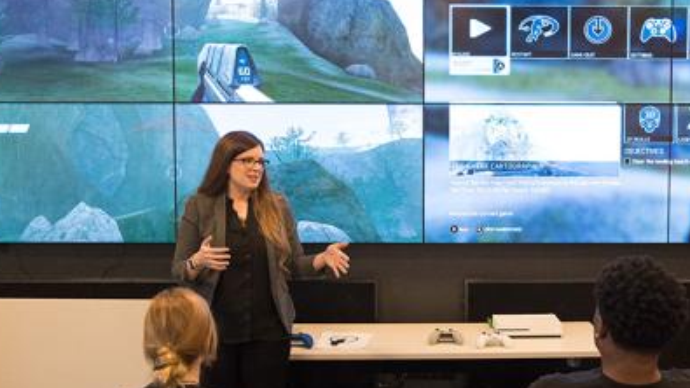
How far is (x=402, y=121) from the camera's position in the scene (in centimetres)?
447

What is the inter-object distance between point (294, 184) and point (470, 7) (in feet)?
3.92

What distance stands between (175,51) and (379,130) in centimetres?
104

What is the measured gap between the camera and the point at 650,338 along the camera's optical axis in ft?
6.93

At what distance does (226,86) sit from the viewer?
4.47 metres

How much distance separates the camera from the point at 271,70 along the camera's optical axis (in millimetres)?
4458

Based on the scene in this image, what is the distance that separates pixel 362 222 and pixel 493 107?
84 cm

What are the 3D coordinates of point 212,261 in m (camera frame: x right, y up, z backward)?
(-0.49, -0.25, -3.47)

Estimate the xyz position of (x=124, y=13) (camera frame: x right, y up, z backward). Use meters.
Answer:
(-1.04, 0.86, -4.48)

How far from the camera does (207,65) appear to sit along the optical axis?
4.47 m

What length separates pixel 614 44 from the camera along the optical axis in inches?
174

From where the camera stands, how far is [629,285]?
2.15 metres

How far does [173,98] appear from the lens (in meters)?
4.49

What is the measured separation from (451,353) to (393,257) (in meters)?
0.95

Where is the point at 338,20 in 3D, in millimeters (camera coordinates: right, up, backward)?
(-31, 828, -4436)

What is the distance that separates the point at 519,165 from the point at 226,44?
59.9 inches

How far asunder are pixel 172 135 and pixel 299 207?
2.29ft

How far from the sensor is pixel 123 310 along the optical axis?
4.25 metres
